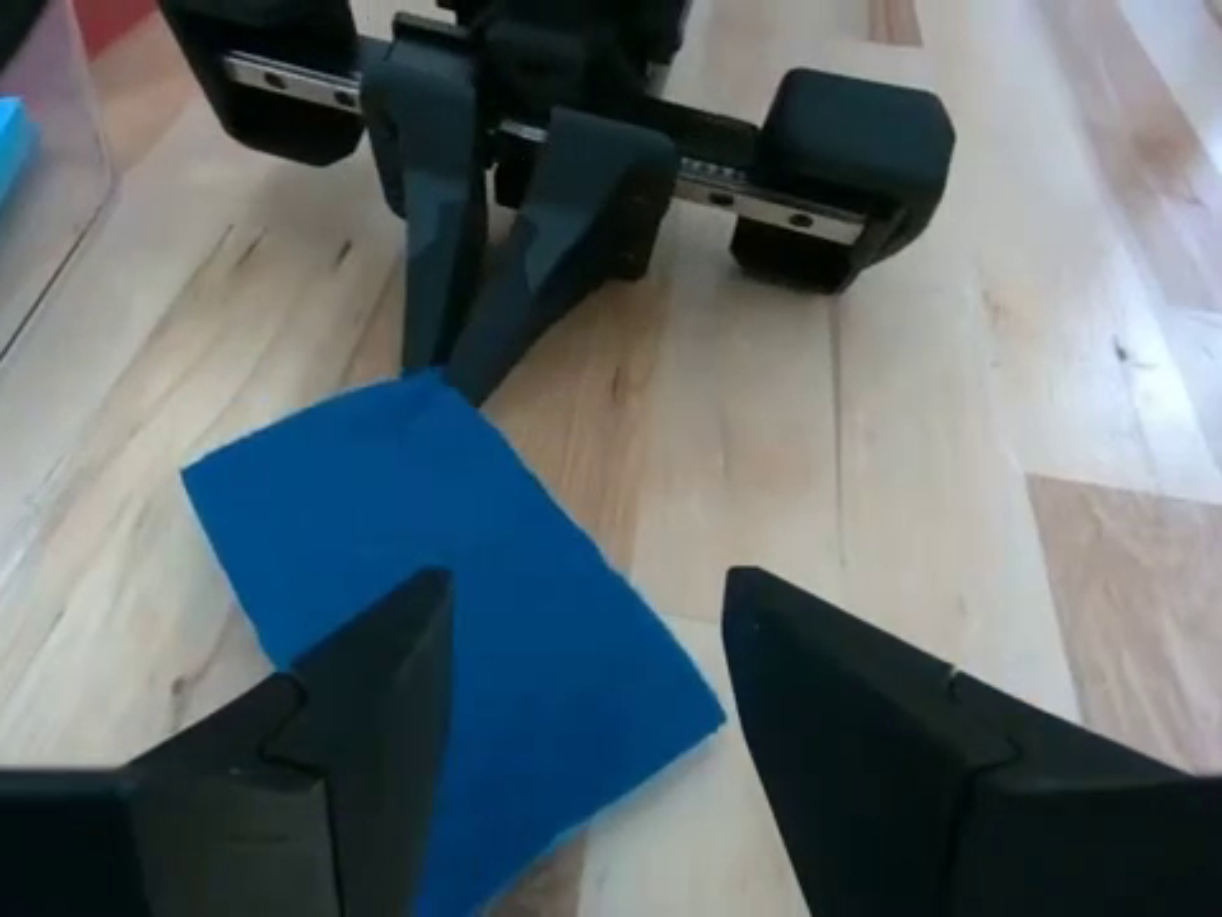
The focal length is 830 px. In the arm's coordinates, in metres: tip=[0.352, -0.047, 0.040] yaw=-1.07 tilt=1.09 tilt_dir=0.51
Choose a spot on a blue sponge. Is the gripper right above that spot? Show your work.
Blue sponge: at (380, 487)
Where the gripper would land: (581, 746)
Error right in the image ≈ -0.040 m
Error up in the image ≈ 0.052 m
Image right, in the arm's axes = (cos(yaw), sin(yaw)) = (cos(-1.07), sin(-1.07)) = (0.480, -0.877)
Image up, in the arm's axes = (-sin(yaw), cos(yaw)) = (0.877, 0.480)
Move = error right · image right + error up · image up = -0.040 · (0.480, -0.877) + 0.052 · (0.877, 0.480) = (0.026, 0.060) m
Goal = tip + move = (0.352, -0.047) + (0.026, 0.060) = (0.378, 0.013) m
Distance to move = √(0.026² + 0.060²) = 0.065 m
Lined up (within 0.02 m)? 0.065 ≥ 0.02, so no
